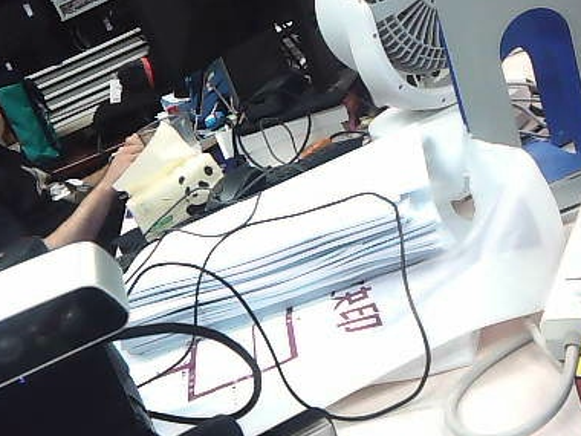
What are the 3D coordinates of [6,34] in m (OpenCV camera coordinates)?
(-1.192, -0.772, 2.876)

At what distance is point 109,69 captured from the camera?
2875mm

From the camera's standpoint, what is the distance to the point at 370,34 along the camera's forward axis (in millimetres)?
832

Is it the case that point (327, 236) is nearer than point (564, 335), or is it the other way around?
point (564, 335)

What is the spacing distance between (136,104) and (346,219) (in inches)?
82.92

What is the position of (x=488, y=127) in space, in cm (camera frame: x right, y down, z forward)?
(18.7, -8.5, 68.3)

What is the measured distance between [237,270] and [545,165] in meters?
0.352

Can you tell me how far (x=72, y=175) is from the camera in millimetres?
2374

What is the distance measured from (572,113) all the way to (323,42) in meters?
0.551

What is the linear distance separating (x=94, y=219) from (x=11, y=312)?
4.002ft

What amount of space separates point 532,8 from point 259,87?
647 mm

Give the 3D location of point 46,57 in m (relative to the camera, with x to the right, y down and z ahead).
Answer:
(-1.043, -0.688, 2.934)

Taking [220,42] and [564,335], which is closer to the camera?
[564,335]

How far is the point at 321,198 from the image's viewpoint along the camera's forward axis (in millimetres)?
671

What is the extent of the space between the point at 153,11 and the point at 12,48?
7.311 feet

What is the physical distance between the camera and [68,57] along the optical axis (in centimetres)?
295.4

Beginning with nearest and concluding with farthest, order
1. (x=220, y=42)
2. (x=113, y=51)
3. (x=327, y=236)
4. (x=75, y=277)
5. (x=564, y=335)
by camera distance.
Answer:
1. (x=75, y=277)
2. (x=564, y=335)
3. (x=327, y=236)
4. (x=220, y=42)
5. (x=113, y=51)

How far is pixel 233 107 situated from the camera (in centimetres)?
128.5

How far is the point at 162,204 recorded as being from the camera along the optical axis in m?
0.908

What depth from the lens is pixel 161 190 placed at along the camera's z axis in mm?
904

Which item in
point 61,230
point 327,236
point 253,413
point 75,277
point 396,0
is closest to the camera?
point 75,277

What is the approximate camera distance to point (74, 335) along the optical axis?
19.9 cm

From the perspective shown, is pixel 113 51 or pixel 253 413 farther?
pixel 113 51
